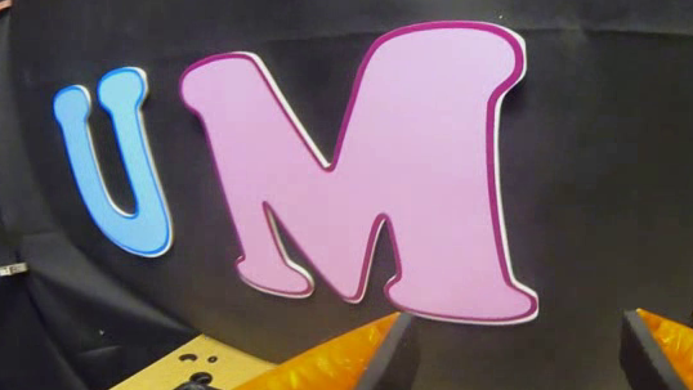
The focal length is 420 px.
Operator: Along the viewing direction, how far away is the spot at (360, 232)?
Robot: The camera is 38.5 cm from the spot at (360, 232).
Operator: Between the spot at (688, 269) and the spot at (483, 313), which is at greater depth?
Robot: Probably the spot at (483, 313).
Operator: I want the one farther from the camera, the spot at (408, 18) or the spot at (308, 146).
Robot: Looks like the spot at (308, 146).
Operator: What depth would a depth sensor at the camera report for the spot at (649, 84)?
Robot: Its depth is about 21.3 cm.
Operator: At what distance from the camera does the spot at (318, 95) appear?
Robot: The spot at (318, 95) sits about 34.1 cm away.
